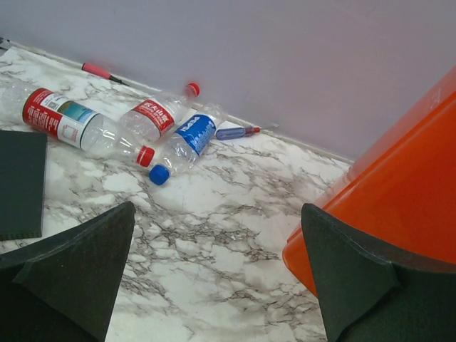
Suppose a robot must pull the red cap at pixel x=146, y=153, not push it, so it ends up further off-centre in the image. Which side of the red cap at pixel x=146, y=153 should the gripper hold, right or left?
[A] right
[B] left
[B]
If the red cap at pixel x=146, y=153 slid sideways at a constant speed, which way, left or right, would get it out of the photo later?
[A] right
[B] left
[A]
